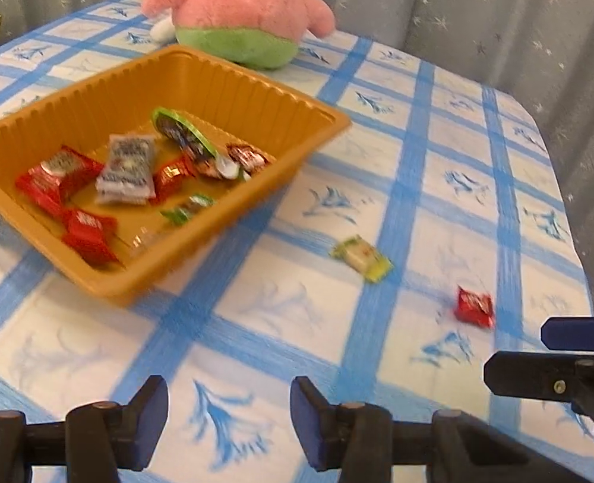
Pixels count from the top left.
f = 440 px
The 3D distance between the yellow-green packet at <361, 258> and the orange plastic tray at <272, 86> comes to 18.4 cm.
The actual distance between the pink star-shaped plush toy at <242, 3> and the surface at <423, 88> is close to 31.2 cm.
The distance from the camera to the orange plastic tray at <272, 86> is 40.0 cm.
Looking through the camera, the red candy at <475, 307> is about 31.9 cm away.
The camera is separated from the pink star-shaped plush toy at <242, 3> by 45.4 cm.
